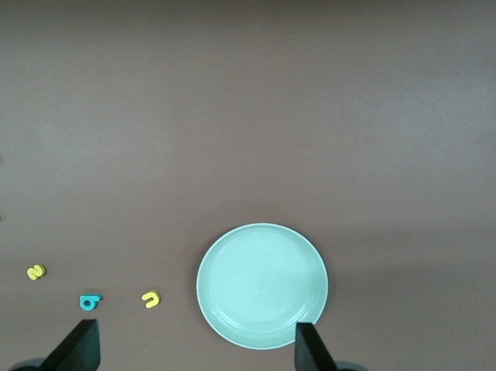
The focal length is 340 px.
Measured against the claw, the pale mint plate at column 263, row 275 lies right.
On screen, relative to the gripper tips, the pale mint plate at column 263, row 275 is higher.
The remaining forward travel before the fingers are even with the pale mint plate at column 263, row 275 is 35.0 cm.
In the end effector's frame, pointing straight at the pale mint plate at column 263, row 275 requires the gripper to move down.
